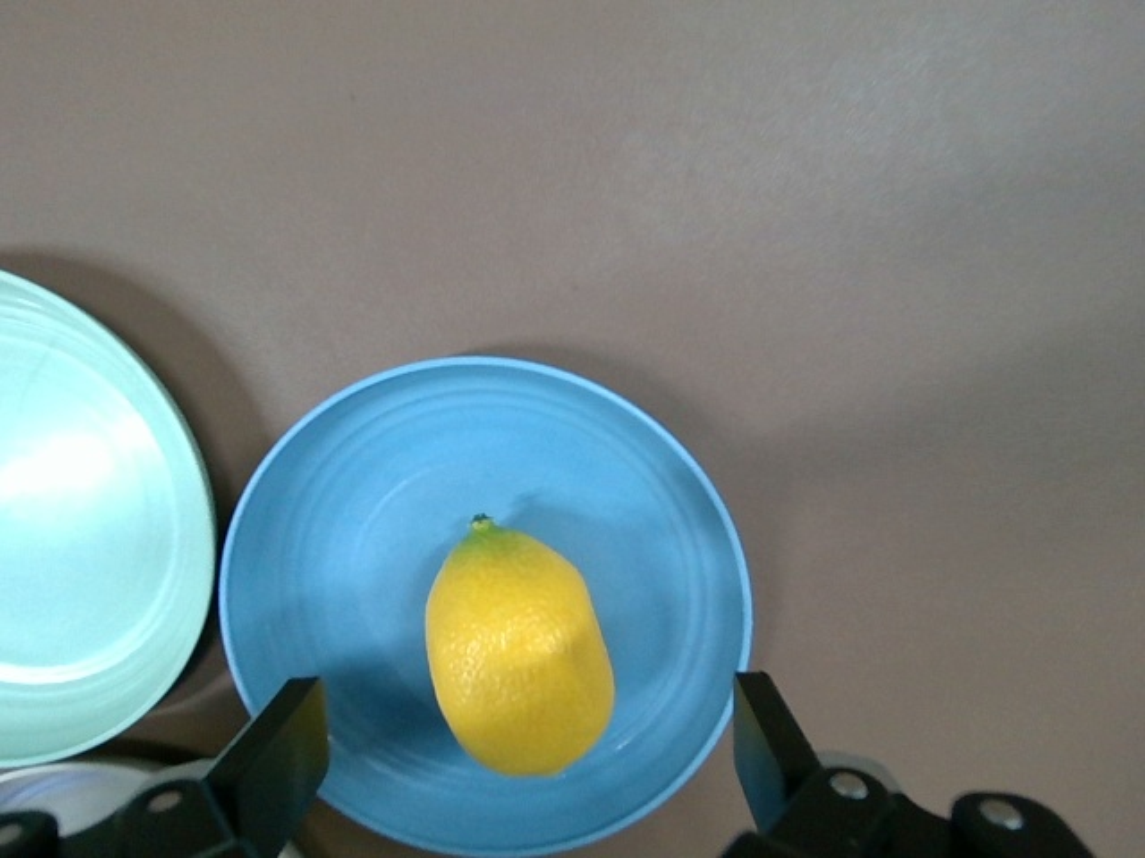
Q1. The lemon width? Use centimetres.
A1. 5.8 centimetres

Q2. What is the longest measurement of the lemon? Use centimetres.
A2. 8.9 centimetres

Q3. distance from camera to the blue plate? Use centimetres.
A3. 26.9 centimetres

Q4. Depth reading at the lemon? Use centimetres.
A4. 21.9 centimetres

